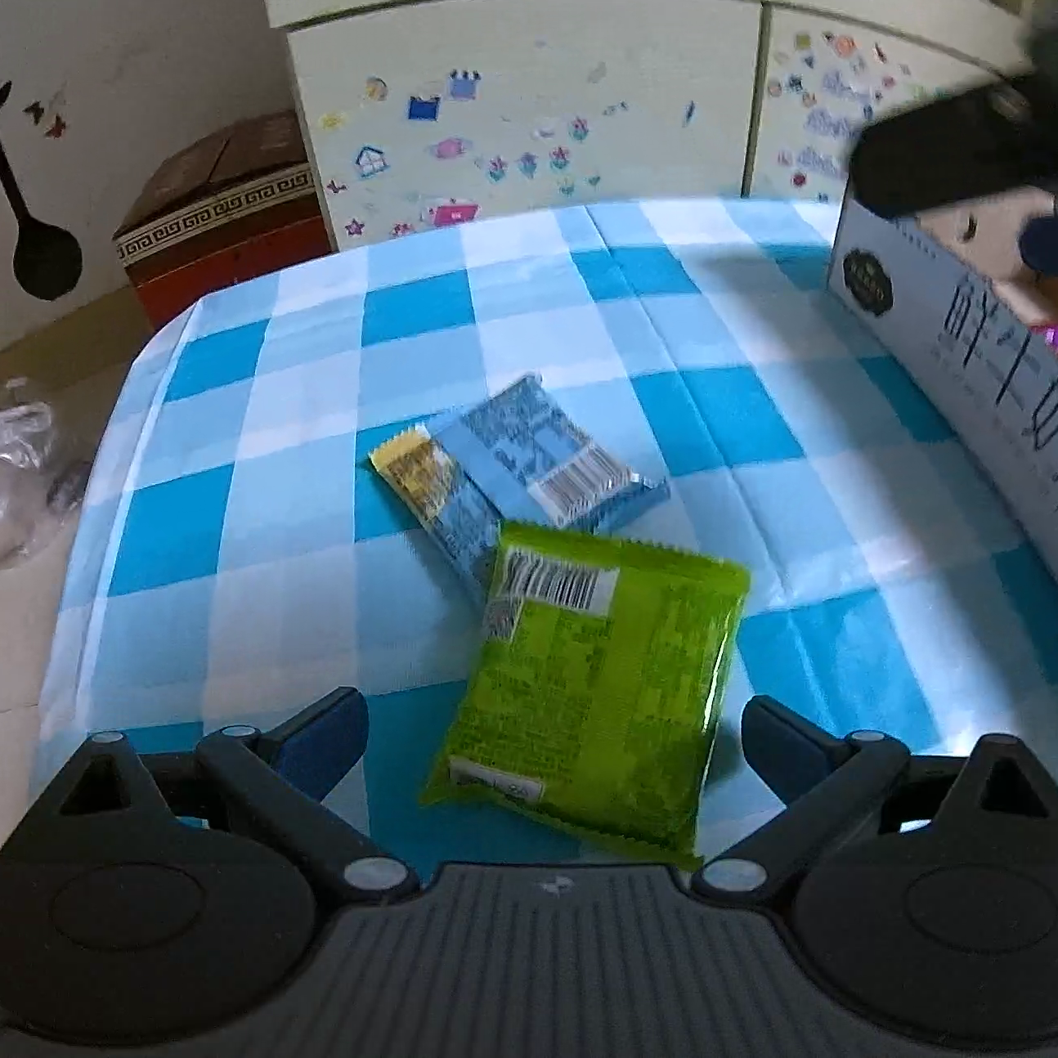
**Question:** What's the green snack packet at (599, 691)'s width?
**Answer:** 0.062 m

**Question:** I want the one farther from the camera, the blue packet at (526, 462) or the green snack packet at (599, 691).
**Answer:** The blue packet

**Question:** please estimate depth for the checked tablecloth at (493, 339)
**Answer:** 0.252 m

